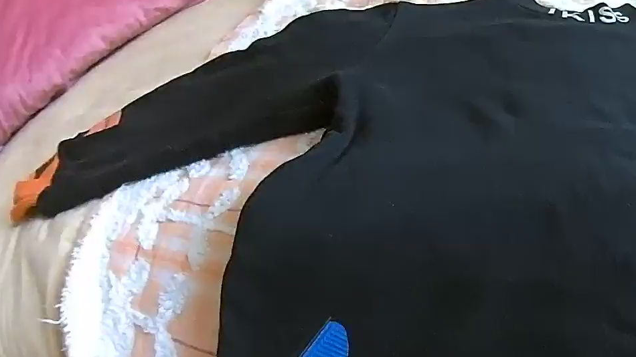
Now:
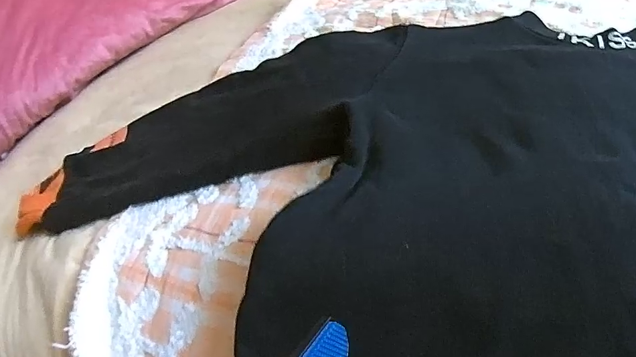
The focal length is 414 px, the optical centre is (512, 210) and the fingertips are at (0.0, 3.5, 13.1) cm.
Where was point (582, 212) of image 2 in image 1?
[571, 176]
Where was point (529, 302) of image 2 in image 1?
[516, 262]
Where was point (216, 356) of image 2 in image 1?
[203, 324]
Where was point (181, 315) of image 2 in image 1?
[170, 285]
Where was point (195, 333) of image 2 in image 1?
[183, 303]
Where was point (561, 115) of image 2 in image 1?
[550, 84]
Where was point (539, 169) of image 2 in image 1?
[529, 135]
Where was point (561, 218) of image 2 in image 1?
[549, 181]
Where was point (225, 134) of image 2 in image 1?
[216, 111]
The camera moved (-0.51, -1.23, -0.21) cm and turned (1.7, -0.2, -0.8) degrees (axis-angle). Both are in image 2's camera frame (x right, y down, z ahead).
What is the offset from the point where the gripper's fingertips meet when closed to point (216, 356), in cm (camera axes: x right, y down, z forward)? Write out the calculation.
In image 1: (203, 324)
Lens distortion: too large to triangulate
Depth ≈ 14.6 cm
Right of the camera ≈ -13.6 cm
Down from the camera ≈ 6.7 cm
From the fingertips = (right, down, depth) - fingertips = (-13.6, 6.7, 14.6) - (0.0, 3.5, 13.1) = (-13.6, 3.2, 1.5) cm
If I closed now, would that point be between the fingertips? no
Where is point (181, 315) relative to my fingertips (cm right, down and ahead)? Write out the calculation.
In image 1: (170, 285)
Lens distortion: too large to triangulate
Depth ≈ 15.2 cm
Right of the camera ≈ -16.5 cm
Down from the camera ≈ 5.2 cm
From the fingertips = (right, down, depth) - fingertips = (-16.5, 5.2, 15.2) - (0.0, 3.5, 13.1) = (-16.5, 1.7, 2.1) cm
If I closed now, would that point be between the fingertips? no
